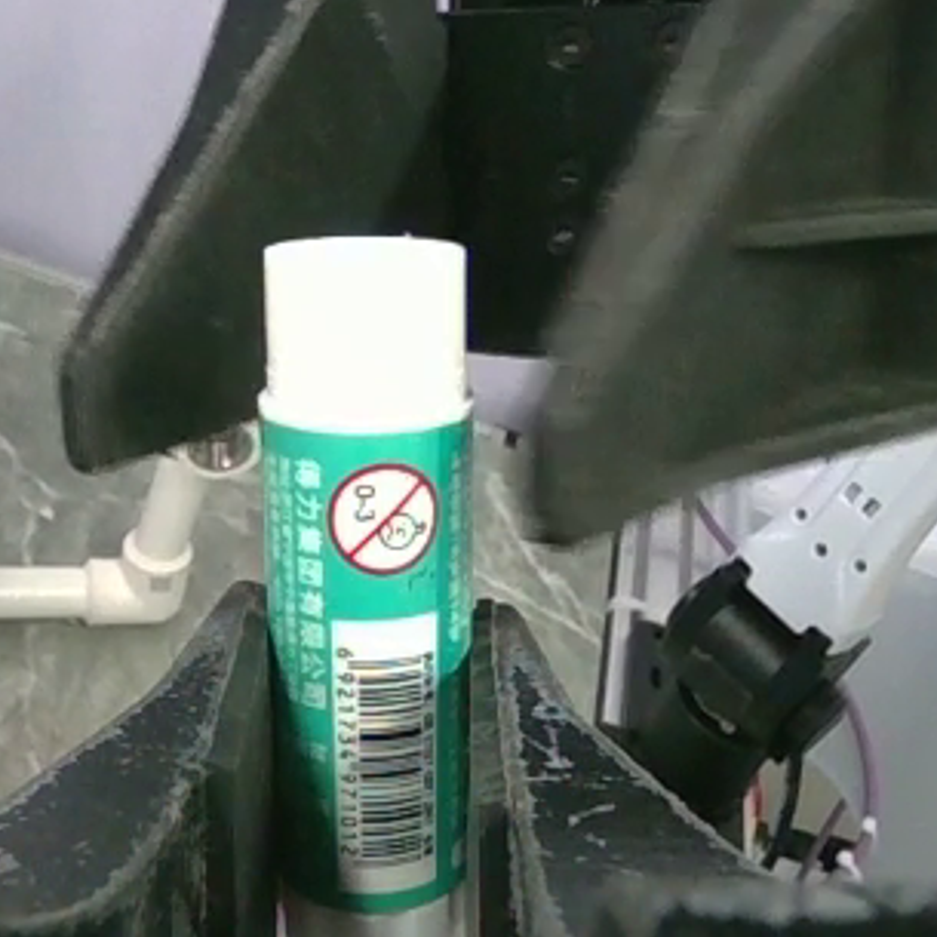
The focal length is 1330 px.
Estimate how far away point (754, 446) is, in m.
0.133
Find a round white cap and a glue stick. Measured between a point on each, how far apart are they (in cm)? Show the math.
Round white cap: pixel (364, 290), depth ≈ 11.5 cm
Glue stick: pixel (364, 403), depth ≈ 11.7 cm
Difference across the image ≈ 1.0 cm
Depth difference = 11.7 - 11.5 = 0.2 cm
Distance = √(difference across the image² + depth difference²) = √(1.0² + 0.2²) = 1.0 cm
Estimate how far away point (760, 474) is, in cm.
13.5
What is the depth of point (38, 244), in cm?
91.5
